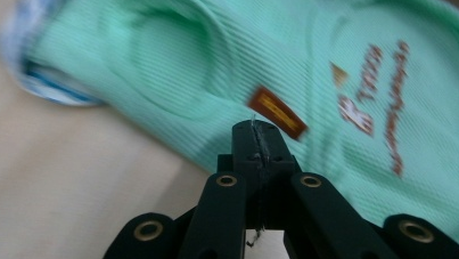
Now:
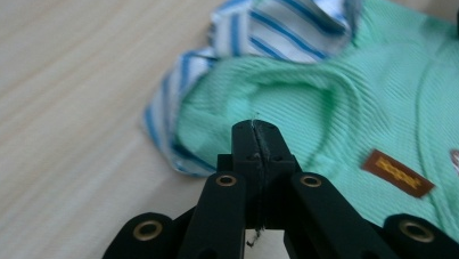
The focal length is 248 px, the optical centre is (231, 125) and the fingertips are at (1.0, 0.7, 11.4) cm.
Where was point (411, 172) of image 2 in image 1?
[290, 112]
